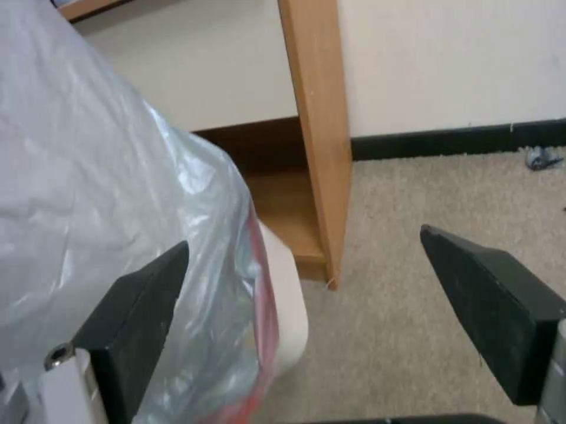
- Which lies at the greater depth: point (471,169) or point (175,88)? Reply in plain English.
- Point (471,169), it's more distant.
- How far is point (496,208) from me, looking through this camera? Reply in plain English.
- It's 596 millimeters away.
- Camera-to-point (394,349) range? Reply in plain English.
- 475 millimeters.
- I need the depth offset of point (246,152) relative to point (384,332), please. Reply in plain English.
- Roughly 271 millimeters farther from the camera.
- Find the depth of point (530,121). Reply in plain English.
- 664 millimeters, roughly.
